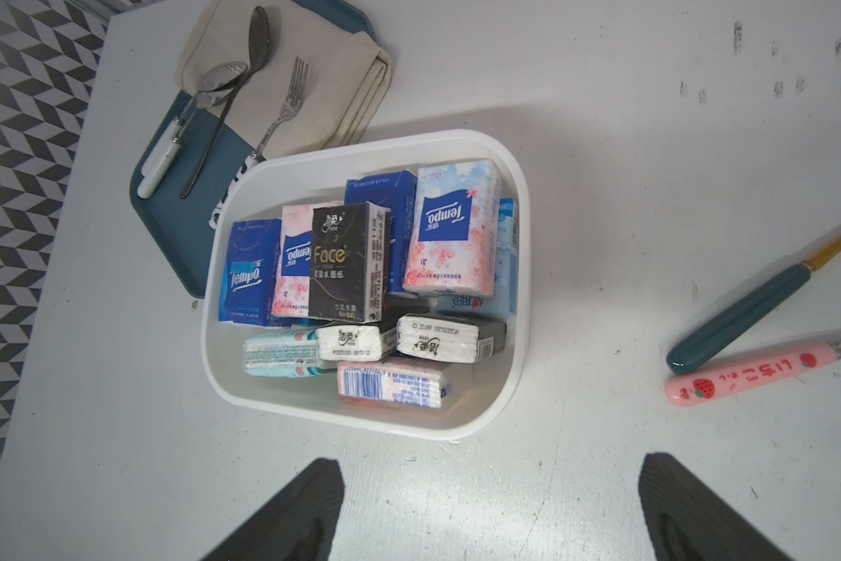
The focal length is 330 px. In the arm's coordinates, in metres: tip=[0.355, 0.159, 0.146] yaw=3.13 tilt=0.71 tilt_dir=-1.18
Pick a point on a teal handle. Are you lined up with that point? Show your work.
Teal handle: at (738, 324)
Spot straight below the gripper: (537, 394)
Error right in the picture: about 0.114 m
Error up in the picture: about 0.043 m
Picture right, in the arm's axes = (cos(yaw), sin(yaw)) = (cos(3.13), sin(3.13)) = (-1.000, 0.012)
Picture up, in the arm's axes = (-sin(yaw), cos(yaw)) = (-0.012, -1.000)
Move = error right * picture right + error up * picture up = 0.114 * (-1.000, 0.012) + 0.043 * (-0.012, -1.000) = (-0.115, -0.042) m
Target = tip + move = (0.355, 0.159) + (-0.115, -0.042) = (0.240, 0.117) m
Length of the move = sqrt((-0.115)^2 + (-0.042)^2) = 0.122 m
Lined up (within 0.02 m)? 0.122 >= 0.02, so no
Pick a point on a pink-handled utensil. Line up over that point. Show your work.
Pink-handled utensil: at (750, 375)
Spot straight below the gripper: (537, 394)
Error right in the picture: about 0.116 m
Error up in the picture: about 0.017 m
Picture right, in the arm's axes = (cos(yaw), sin(yaw)) = (cos(3.13), sin(3.13)) = (-1.000, 0.012)
Picture up, in the arm's axes = (-sin(yaw), cos(yaw)) = (-0.012, -1.000)
Move = error right * picture right + error up * picture up = 0.116 * (-1.000, 0.012) + 0.017 * (-0.012, -1.000) = (-0.116, -0.016) m
Target = tip + move = (0.355, 0.159) + (-0.116, -0.016) = (0.239, 0.143) m
Length of the move = sqrt((-0.116)^2 + (-0.016)^2) = 0.117 m
Lined up before moving (within 0.02 m)? 0.117 >= 0.02, so no
